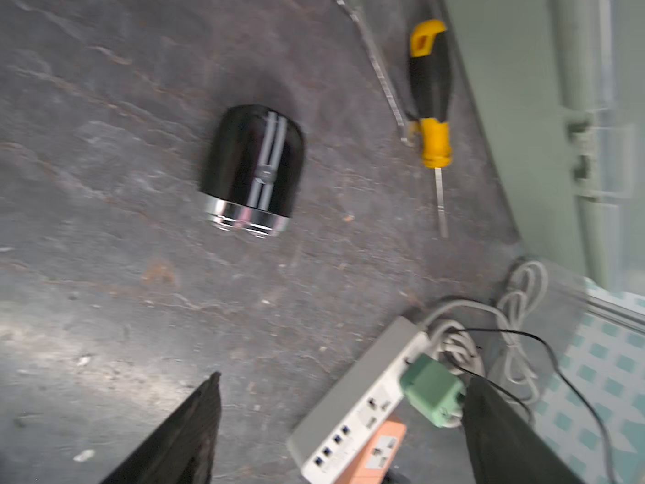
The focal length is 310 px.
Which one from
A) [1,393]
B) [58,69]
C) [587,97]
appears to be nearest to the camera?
[58,69]

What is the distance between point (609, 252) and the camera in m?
0.292

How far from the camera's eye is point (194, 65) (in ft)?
0.565

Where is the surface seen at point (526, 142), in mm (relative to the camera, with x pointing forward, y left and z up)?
(271, -190, 87)

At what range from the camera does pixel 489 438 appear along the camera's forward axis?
0.254 ft

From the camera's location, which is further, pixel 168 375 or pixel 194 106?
pixel 168 375

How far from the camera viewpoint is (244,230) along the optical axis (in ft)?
0.695

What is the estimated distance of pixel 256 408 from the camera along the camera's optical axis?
0.256 metres

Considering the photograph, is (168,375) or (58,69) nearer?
(58,69)

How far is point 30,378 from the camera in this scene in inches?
6.84

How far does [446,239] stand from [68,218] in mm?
318

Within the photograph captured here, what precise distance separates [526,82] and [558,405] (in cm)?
78.5

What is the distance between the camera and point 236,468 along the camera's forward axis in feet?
0.856

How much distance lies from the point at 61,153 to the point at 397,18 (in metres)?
0.234

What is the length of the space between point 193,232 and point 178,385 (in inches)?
3.92

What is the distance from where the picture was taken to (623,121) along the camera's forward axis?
0.651 feet

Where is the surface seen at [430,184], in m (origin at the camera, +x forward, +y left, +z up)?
(0.298, -0.108, 0.055)
